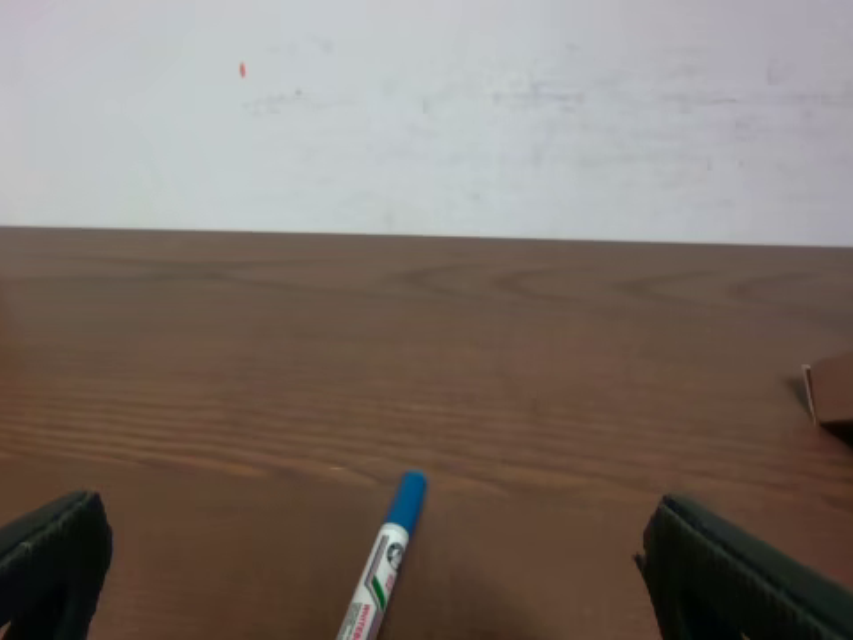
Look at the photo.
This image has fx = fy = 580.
Operator: What left-right and up-down translation of the end effector aligns it with the blue marker, leaving depth alone? No need to be exact.
Robot: right: 0 cm and down: 14 cm
Operator: Please tell me the depth of the blue marker as seen from the camera. No need to be exact.
Robot: ~26 cm
Operator: If the gripper were to line up with the blue cap, would it shift left or right?
Robot: right
